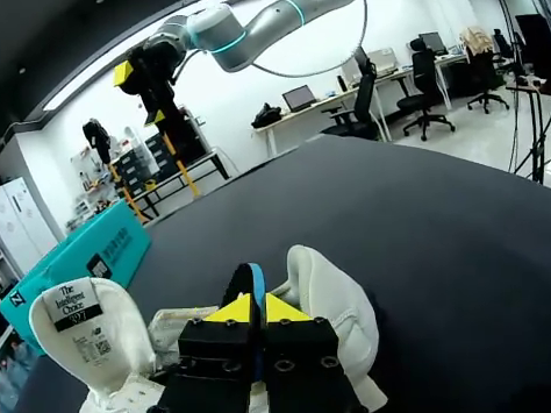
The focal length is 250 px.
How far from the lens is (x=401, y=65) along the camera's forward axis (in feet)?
10.119

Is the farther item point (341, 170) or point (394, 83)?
point (394, 83)

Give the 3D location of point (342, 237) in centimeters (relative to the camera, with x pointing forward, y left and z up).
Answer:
(31.9, -9.0, -4.2)

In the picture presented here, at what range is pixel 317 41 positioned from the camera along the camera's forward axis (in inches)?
110.31

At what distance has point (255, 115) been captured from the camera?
9.752ft

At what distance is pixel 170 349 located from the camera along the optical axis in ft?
0.449

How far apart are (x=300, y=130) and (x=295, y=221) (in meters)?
2.761

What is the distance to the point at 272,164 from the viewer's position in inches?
32.82

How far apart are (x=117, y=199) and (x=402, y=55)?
476.0cm

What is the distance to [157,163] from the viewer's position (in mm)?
2578

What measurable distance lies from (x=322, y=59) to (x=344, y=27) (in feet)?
2.359

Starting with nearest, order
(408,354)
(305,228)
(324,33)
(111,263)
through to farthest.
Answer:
(408,354)
(305,228)
(111,263)
(324,33)

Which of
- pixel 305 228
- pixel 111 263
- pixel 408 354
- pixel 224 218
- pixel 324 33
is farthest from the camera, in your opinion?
pixel 324 33

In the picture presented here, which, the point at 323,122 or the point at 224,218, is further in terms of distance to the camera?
the point at 323,122

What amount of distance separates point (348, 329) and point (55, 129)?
4251mm

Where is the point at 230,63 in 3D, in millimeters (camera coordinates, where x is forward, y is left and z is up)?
(508, 102, 341)

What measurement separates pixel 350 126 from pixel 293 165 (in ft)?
5.676

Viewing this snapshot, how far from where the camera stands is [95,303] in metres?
0.117

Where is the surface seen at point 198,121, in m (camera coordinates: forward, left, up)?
(2.846, 0.961, 1.067)

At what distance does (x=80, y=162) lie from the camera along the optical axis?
8.838 feet

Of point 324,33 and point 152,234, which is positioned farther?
point 324,33

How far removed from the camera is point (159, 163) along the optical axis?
2.577 meters

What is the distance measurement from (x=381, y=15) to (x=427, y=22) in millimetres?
1116
